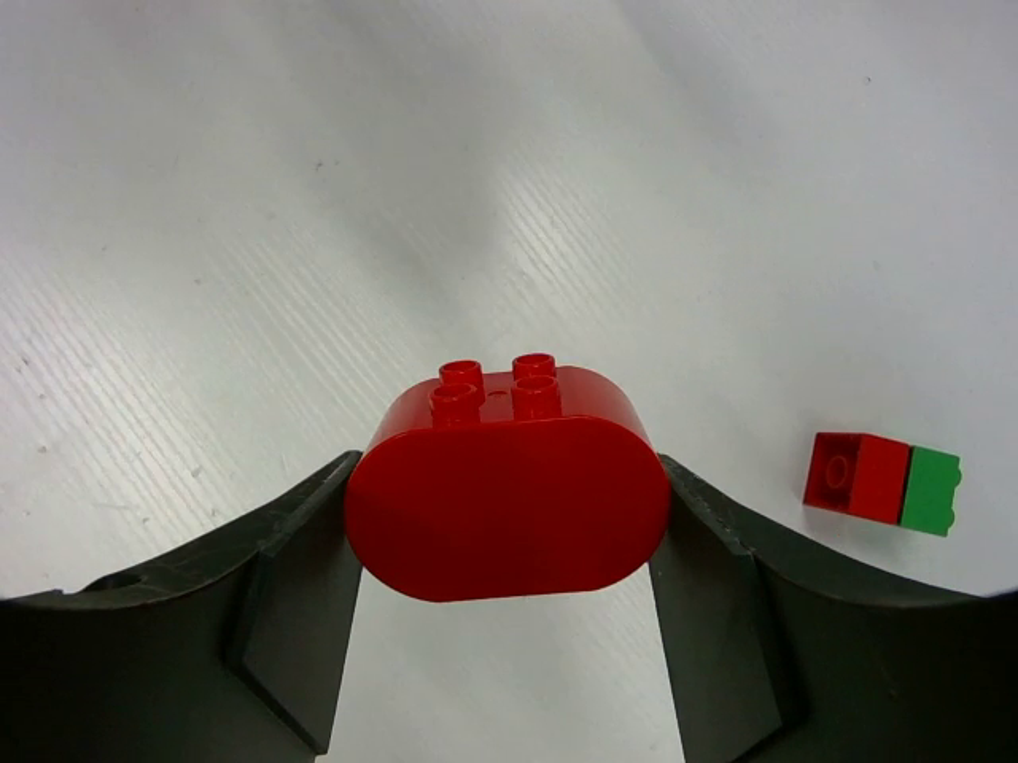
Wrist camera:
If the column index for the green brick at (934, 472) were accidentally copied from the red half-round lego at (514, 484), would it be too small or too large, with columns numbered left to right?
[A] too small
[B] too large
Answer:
A
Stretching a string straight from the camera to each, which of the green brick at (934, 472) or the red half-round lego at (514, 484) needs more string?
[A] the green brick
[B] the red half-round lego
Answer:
A
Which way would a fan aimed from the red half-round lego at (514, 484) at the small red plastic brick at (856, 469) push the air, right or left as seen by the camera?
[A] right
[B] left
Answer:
A
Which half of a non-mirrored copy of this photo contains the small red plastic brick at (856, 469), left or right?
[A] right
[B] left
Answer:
A
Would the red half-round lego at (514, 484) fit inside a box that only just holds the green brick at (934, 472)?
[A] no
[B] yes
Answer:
A
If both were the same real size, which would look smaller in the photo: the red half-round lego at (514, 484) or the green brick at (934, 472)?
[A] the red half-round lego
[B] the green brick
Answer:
B
